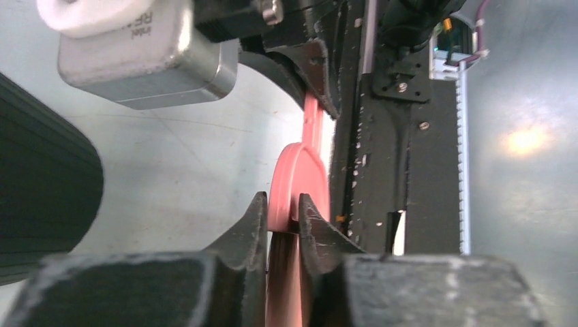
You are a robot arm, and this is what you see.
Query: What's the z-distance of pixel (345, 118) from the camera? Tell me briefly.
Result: 14.1 in, roughly.
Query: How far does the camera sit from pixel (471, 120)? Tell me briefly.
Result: 13.8 in, roughly.
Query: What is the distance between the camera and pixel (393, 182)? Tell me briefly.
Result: Its depth is about 12.9 in.
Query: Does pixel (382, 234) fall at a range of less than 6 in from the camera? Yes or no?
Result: no
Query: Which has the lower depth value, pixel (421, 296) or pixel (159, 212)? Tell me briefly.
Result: Pixel (421, 296), it seems.
